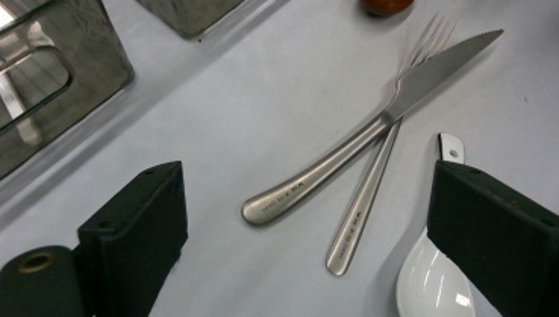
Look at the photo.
Prompt: How far is the fork @ (367,202) from me, looking through this camera? Give it in millimeters.
Response: 200 millimetres

Prompt: Taking depth into account, what's the distance between the knife @ (370,129) and the surface at (255,240)? Give it in millimeters.
Response: 102 millimetres

Prompt: depth of the surface at (238,102) relative to the surface at (255,240), how much more
Give it in millimeters.
Response: 32 millimetres

